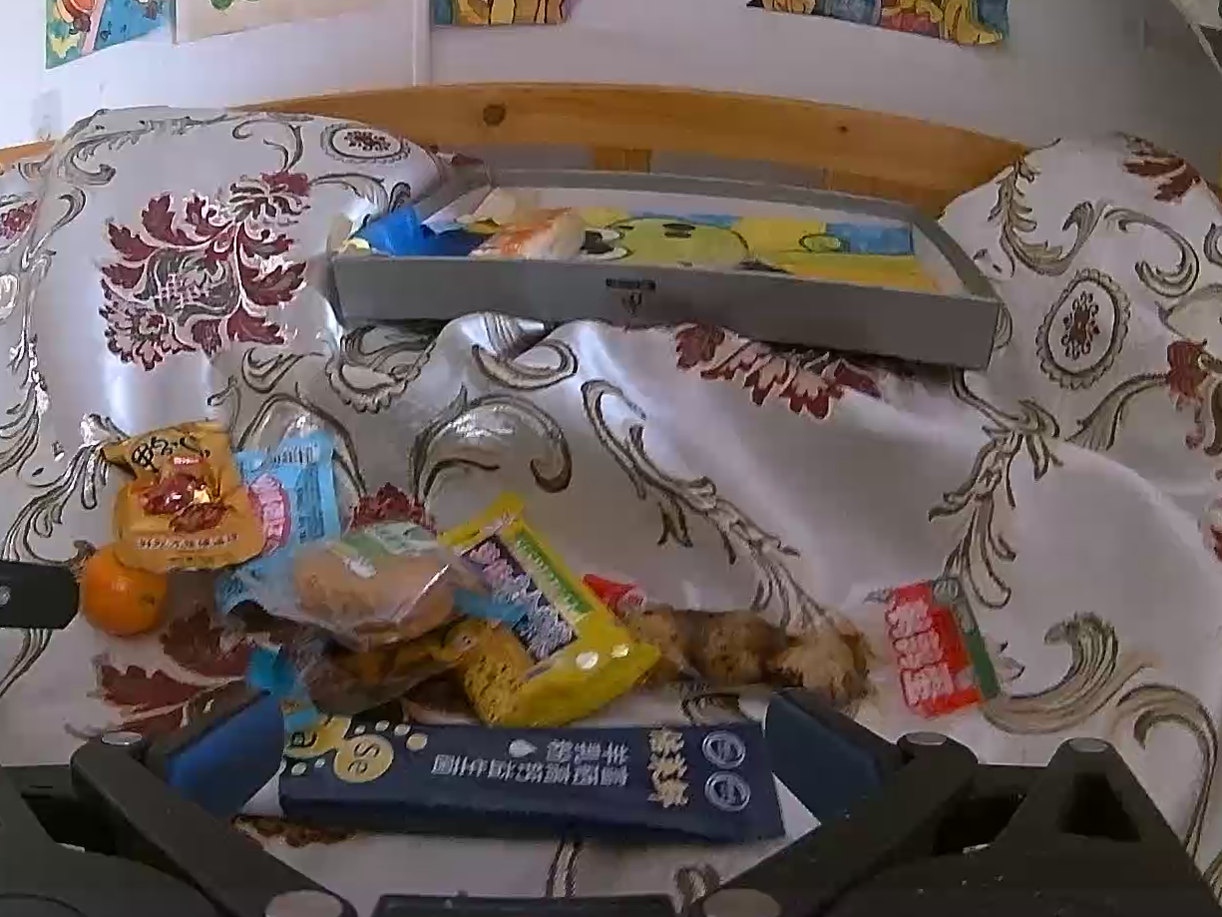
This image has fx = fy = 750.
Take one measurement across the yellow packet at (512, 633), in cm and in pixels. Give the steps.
Physical size ≈ 5.1 cm
Edge pixels: (462, 680), (576, 575)
Size in pixels = √((576 − 462)² + (680 − 575)²) = 155 px
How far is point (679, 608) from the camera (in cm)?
25.9
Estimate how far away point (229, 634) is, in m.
0.26
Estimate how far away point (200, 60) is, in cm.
65.2
